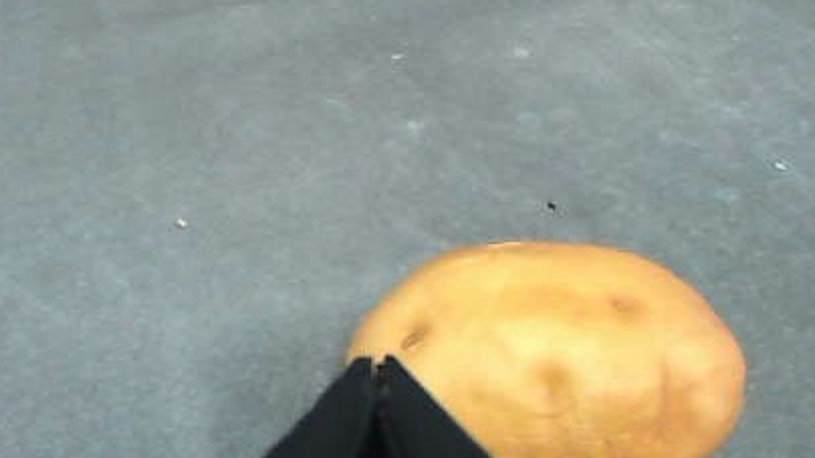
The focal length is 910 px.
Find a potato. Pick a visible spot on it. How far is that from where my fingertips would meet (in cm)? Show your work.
Where the fingertips would meet: pixel (381, 422), depth ≈ 12.3 cm
Potato: pixel (561, 368), depth ≈ 19.4 cm
Forward = object depth - fingertip depth = 19.4 - 12.3 = 7.1 cm
Right of the fingertips ≈ 3.9 cm
Down from the fingertips ≈ 0.5 cm
Total distance = √(forward² + right² + down²) = √(7.1² + 3.9² + 0.5²) = 8.1 cm
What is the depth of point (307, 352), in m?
0.27
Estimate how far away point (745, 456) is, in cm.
24.3
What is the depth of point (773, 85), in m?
0.38
